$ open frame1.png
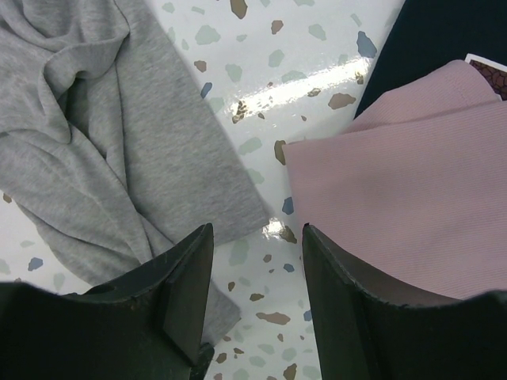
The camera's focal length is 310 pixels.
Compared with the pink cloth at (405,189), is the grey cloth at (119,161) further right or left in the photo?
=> Left.
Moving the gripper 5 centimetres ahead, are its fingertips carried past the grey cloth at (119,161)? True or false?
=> False.
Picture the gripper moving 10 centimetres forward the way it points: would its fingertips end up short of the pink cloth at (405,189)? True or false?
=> False.
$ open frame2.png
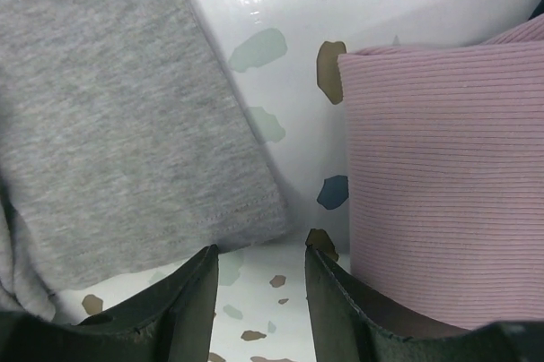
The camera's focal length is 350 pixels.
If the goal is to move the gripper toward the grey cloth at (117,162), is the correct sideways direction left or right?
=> Left.
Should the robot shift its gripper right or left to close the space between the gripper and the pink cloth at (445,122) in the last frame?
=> Right.
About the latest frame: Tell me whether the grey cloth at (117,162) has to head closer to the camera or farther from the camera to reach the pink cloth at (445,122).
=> Closer.
